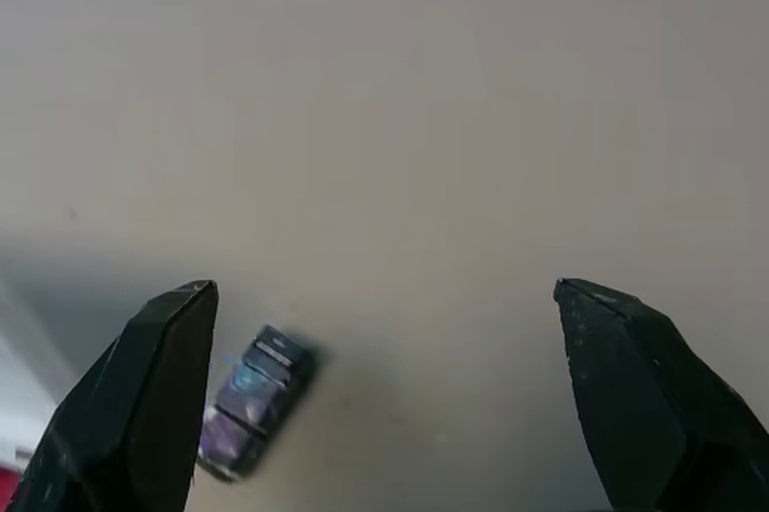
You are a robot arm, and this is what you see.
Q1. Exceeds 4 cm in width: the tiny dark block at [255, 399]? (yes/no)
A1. No

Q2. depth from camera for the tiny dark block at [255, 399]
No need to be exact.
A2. Approx. 17 cm

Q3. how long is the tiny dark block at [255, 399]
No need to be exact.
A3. Approx. 4 cm

